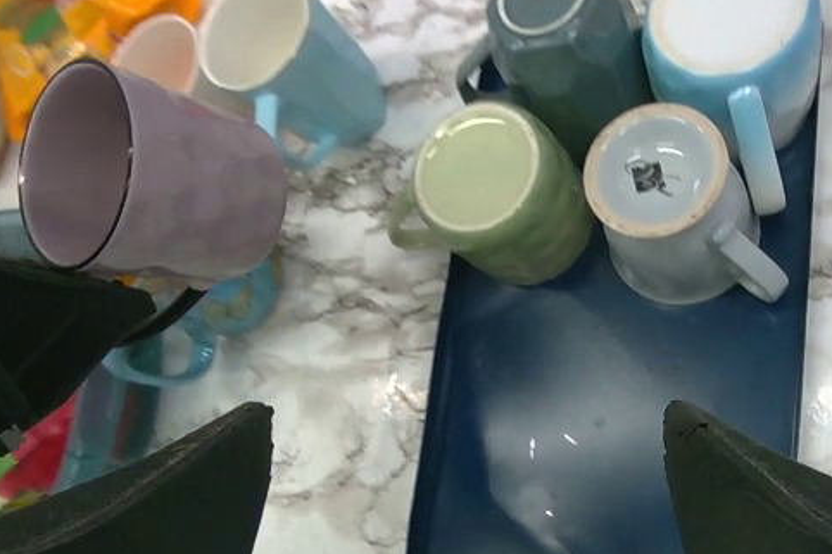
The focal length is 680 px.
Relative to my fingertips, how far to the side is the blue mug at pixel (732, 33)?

Best guess: 0.121 m to the right.

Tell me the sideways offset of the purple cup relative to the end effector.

0.131 m to the left, roughly.

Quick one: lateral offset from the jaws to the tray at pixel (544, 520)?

0.037 m to the right, roughly.

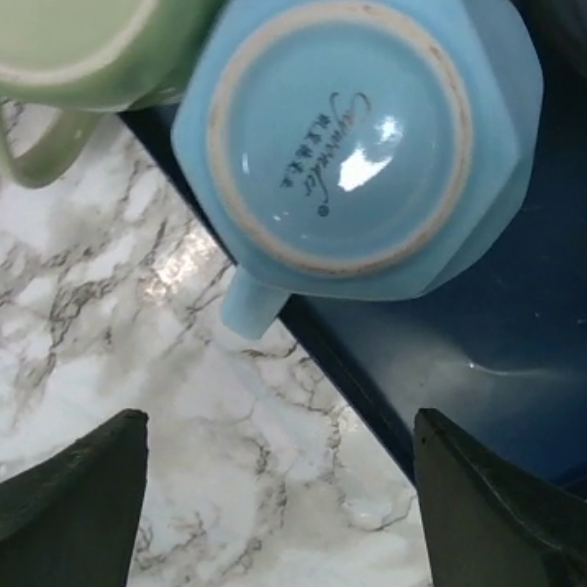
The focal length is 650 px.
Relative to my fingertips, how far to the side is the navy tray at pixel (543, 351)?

Best guess: 0.092 m to the right.

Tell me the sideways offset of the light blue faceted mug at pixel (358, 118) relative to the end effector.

0.015 m to the right, roughly.

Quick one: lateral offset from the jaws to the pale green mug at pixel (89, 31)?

0.039 m to the left, roughly.

